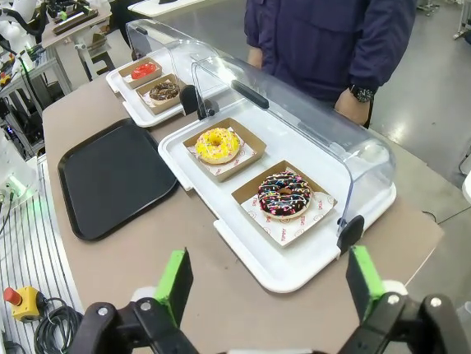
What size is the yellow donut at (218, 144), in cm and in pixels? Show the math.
Actual span ~ 9.3 cm
Opposite edges: (196, 146), (239, 146)
Span in pixels = 239 - 196 = 43 px
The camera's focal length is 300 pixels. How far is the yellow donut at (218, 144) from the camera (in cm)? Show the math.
Depth = focal length * actual span / span in pixels = 300 * 9.3 / 43 = 64.9 cm
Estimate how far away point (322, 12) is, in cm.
62.8
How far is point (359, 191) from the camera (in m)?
0.387
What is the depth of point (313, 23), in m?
0.657
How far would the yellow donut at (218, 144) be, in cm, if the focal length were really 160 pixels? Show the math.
Depth = focal length * actual span / span in pixels = 160 * 9.3 / 43 = 34.6 cm
